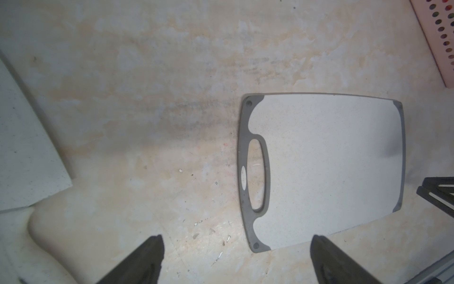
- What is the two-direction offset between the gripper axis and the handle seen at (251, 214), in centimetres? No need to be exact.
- It's 3 centimetres to the right and 8 centimetres down in the gripper's frame.
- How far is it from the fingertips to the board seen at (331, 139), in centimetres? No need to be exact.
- I estimate 23 centimetres.
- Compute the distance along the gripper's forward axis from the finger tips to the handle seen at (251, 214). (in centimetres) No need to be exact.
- Approximately 9 centimetres.
